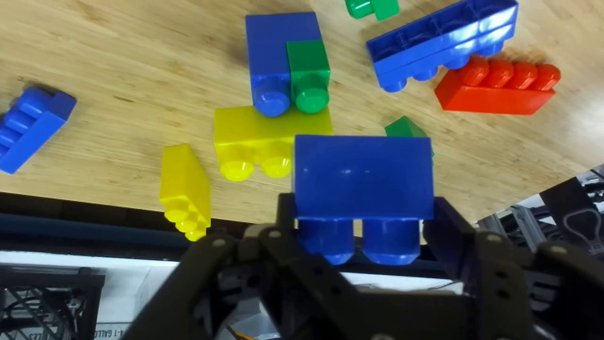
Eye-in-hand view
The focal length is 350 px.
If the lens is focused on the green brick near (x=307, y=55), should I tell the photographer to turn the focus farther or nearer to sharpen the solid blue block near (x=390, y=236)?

nearer

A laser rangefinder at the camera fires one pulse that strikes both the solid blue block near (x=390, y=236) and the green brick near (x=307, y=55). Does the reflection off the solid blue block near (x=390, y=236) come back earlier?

yes

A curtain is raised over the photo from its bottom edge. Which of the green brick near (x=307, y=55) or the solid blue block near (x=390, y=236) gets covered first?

the solid blue block

